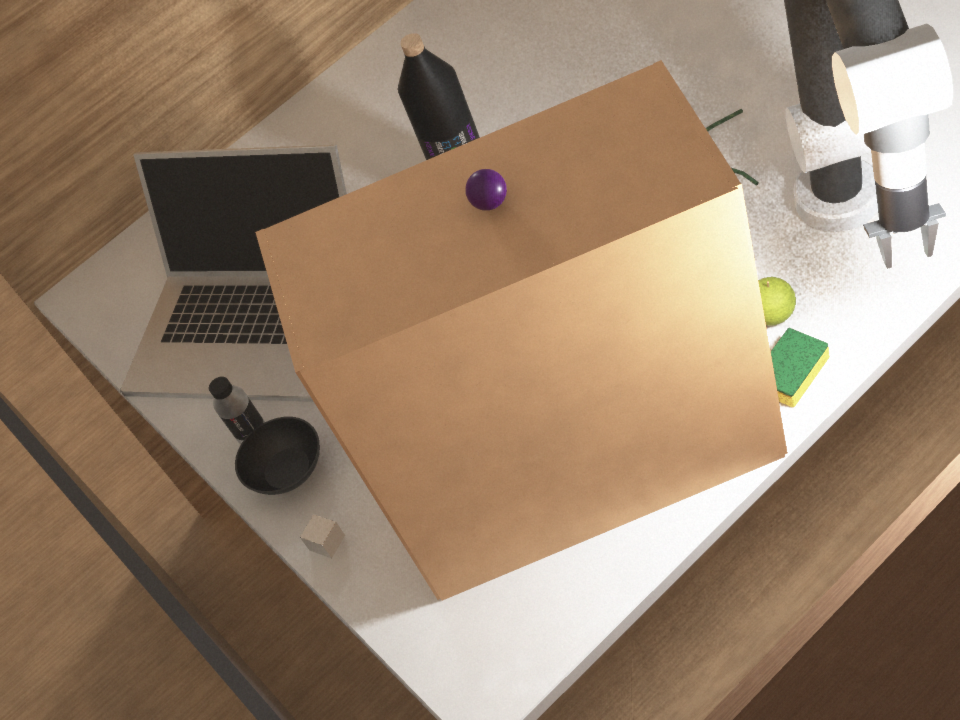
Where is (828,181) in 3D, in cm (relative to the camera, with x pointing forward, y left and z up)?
(191.1, -47.5, 24.3)

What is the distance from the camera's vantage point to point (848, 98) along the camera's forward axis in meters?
1.482

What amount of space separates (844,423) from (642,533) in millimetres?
961

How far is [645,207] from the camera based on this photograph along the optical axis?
1401 millimetres

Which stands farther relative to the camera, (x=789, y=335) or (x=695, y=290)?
(x=789, y=335)

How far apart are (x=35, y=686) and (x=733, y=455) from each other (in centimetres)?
161.7

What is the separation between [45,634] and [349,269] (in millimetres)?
1639

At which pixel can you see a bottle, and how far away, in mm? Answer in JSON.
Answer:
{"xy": [234, 408], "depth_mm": 1943}

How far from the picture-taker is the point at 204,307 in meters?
2.180

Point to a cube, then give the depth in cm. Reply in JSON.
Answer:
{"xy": [322, 536], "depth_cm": 183.5}

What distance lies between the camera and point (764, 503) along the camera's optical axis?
2.533m

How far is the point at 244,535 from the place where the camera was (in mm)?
2797

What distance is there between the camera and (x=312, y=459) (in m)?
1.950

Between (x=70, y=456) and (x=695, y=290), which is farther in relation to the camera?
(x=70, y=456)

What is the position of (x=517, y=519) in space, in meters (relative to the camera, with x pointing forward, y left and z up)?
(1.691, -0.045, -0.192)

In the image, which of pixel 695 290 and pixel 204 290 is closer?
pixel 695 290

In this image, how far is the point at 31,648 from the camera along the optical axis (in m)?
2.771

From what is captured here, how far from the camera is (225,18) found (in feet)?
7.483

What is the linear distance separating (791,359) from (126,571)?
156.2 centimetres
